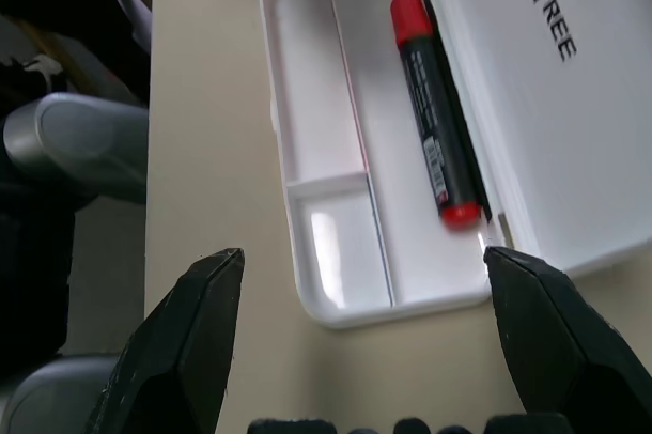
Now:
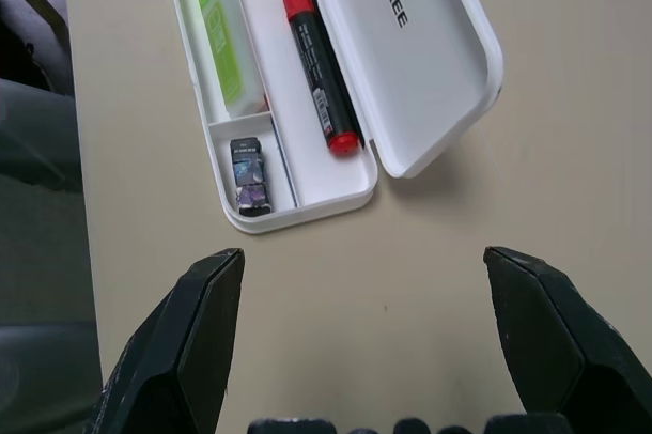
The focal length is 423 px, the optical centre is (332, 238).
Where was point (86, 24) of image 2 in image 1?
[169, 60]
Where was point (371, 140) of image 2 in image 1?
[501, 214]
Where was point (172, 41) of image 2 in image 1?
[258, 76]
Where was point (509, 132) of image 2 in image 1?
out of view
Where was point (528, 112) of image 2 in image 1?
out of view
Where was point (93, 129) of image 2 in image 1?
[164, 184]
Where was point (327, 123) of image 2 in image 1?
[441, 187]
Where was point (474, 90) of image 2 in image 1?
out of view
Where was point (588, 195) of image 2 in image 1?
out of view
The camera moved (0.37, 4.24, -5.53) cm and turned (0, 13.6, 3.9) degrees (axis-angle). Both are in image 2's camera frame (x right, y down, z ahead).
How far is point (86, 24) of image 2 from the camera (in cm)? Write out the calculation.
Match in image 1: (169, 60)
Lens distortion: small
With the camera's turn undone = (169, 60) rotated by (0, -13.6, -3.9) degrees = (25, 52)
Shift in x = 25 − 86 = -61 px
Pixels from centre = 25 − 332 = -307 px
Depth = (focal length × move right − pixels from centre × move ahead) / shift = (423 × 0.37 − (-307) × (-5.53)) / (-61) = (156.51 − 1697.71) / (-61) = -1541.2 / (-61) = 25.3 cm
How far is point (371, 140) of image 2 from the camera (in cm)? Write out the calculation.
Match in image 1: (501, 214)
Lens distortion: small
With the camera's turn undone = (501, 214) rotated by (0, -13.6, -3.9) degrees = (391, 208)
Shift in y = 208 − 140 = 68 px
Pixels from centre = 208 − 238 = -30 px
Depth = (focal length × move down − pixels from centre × move ahead) / shift = (423 × 4.24 − (-30) × (-5.53)) / 68 = (1793.52 − 165.9) / 68 = 1627.62 / 68 = 23.9 cm
